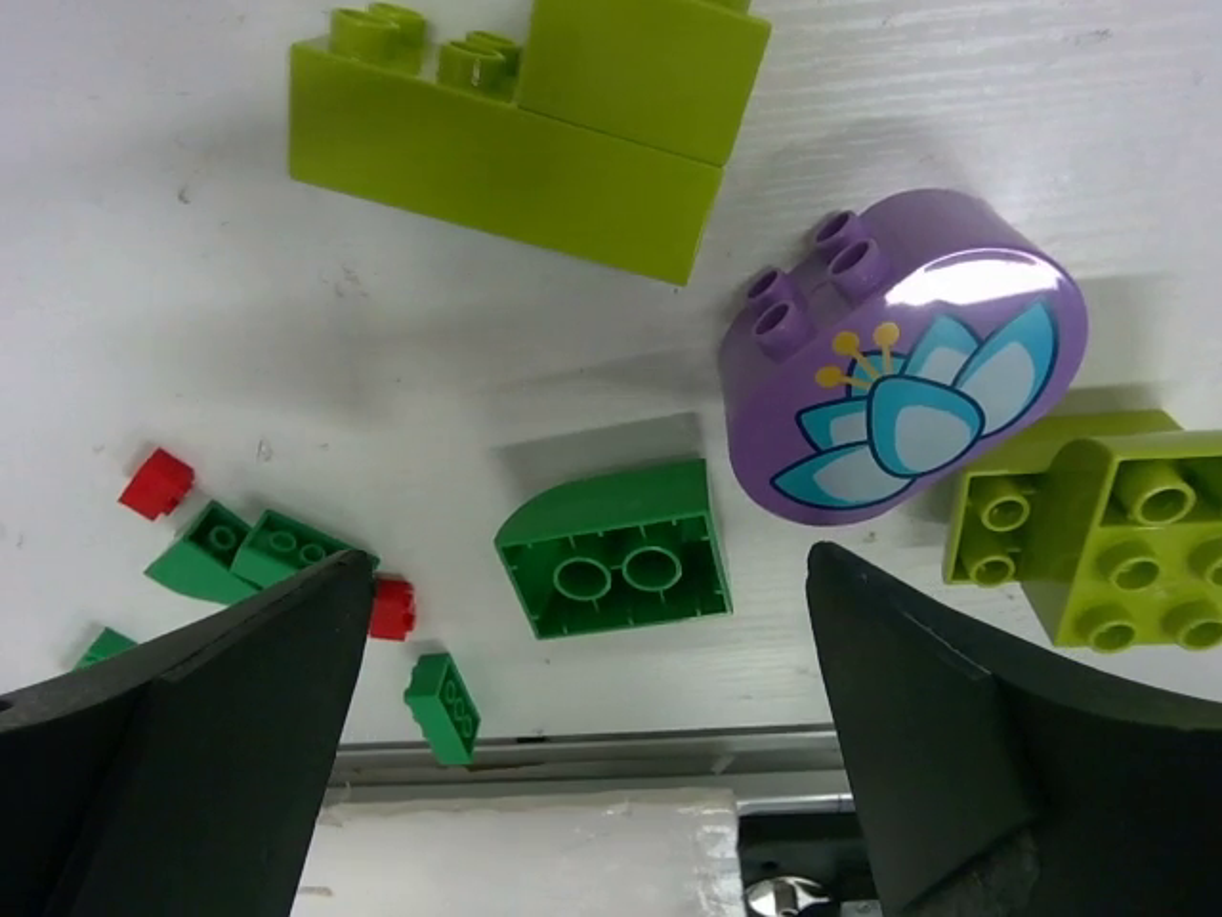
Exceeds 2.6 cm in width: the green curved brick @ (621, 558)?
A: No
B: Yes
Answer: B: Yes
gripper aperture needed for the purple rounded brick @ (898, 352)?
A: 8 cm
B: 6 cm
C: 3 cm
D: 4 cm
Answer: B: 6 cm
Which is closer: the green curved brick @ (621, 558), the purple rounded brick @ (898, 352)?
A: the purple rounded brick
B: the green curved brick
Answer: A: the purple rounded brick
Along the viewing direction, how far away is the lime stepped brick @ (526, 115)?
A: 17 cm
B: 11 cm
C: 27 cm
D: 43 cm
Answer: B: 11 cm
